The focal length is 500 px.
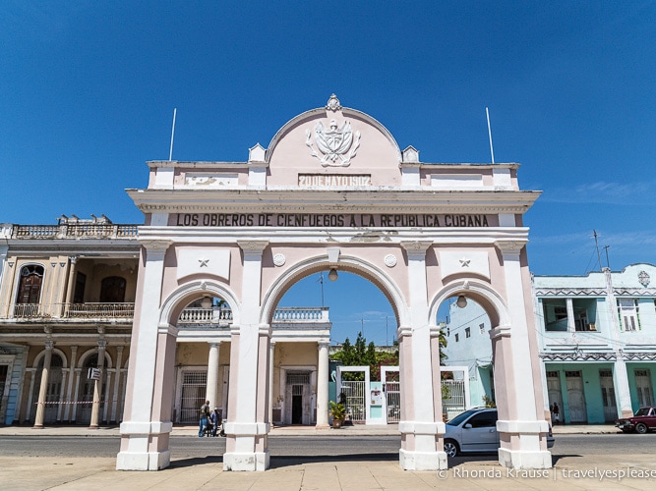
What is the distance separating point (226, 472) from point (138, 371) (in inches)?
112

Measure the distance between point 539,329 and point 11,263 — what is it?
2532cm

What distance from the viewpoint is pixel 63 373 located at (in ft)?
76.4

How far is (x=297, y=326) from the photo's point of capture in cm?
2379

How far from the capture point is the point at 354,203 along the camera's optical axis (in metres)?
11.5

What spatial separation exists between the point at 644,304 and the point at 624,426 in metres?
6.95

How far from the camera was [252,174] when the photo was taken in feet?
39.0

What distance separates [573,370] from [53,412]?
2531 centimetres

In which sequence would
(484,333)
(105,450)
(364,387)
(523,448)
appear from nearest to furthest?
(523,448) → (105,450) → (364,387) → (484,333)

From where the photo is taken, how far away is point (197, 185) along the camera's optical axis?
11.9 meters

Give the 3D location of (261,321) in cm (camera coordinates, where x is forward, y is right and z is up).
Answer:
(1100, -147, -167)

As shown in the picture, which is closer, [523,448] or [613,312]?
[523,448]

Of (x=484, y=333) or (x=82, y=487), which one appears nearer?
(x=82, y=487)

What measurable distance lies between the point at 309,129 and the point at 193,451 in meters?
9.48

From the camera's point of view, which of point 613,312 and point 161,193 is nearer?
point 161,193

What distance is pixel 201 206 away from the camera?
455 inches

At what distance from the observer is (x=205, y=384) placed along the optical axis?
24.7m

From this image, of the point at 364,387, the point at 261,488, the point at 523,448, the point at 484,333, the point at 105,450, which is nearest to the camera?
the point at 261,488

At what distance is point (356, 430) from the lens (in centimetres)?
2108

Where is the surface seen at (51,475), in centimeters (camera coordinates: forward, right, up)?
(957, -527, -439)

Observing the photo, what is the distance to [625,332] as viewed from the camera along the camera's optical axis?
24849 mm

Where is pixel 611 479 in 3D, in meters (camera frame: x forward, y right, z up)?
(8.95, 5.06, -4.19)

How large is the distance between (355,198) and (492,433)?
22.3 feet
